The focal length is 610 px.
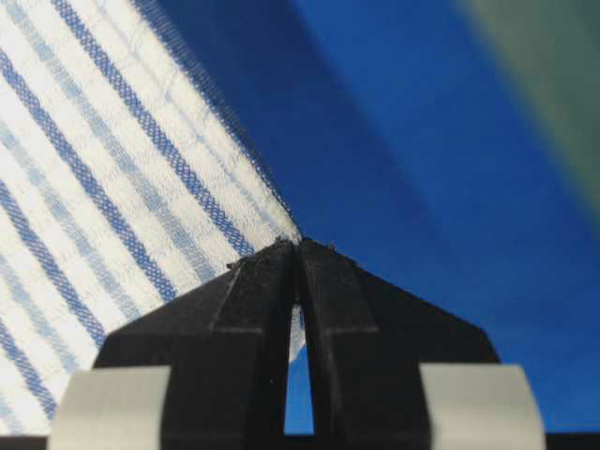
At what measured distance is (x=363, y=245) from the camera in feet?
0.748

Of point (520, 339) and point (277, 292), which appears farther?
point (520, 339)

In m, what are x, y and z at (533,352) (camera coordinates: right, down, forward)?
(0.091, 0.045, 0.232)

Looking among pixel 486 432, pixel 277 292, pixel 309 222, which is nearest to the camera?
pixel 486 432

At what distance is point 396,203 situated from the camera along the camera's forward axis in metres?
0.231

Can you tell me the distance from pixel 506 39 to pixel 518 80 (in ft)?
0.053

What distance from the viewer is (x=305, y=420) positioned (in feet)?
0.720

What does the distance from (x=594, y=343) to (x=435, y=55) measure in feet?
0.416

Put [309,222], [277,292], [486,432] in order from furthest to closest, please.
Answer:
[309,222] > [277,292] > [486,432]

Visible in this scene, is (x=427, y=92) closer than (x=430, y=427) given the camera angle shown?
No

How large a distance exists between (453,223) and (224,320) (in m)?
0.156

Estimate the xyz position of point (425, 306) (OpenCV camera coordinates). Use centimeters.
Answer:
(2.1, 1.2, 10.0)

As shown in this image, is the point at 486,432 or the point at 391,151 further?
the point at 391,151

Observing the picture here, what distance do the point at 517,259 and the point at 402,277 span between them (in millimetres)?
46

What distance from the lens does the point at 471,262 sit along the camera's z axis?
0.232 meters

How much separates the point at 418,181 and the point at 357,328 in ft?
0.492

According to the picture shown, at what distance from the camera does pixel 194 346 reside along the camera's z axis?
0.278ft

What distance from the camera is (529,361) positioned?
232 mm

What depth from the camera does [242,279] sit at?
4.60 inches

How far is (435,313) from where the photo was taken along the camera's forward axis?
96 mm

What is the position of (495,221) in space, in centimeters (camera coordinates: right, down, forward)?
(7.6, -0.5, 23.4)

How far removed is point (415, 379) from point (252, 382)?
22 mm

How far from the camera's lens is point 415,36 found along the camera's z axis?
0.234 m
